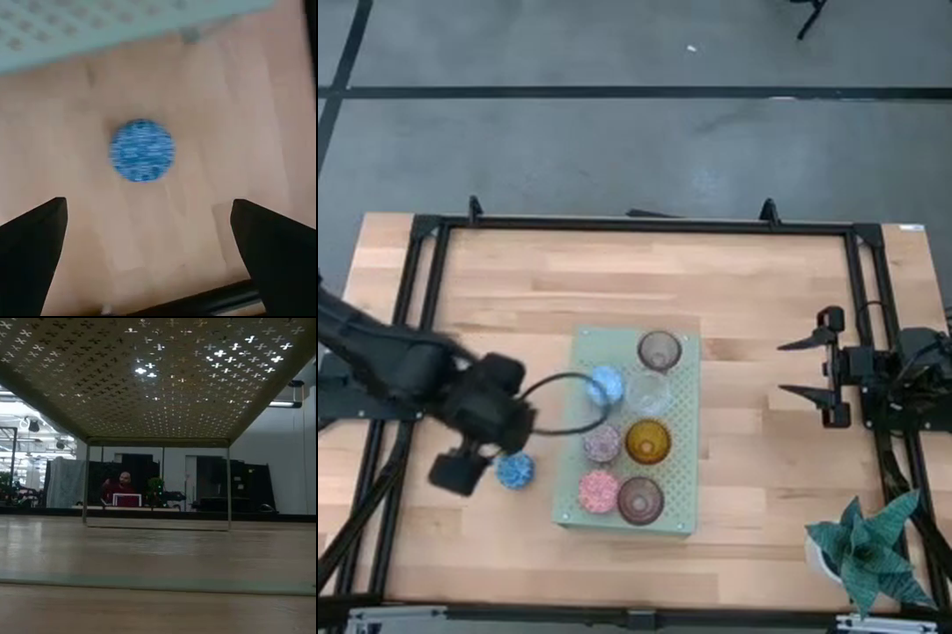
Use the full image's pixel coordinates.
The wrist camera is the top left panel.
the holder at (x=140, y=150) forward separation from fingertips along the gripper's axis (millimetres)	166
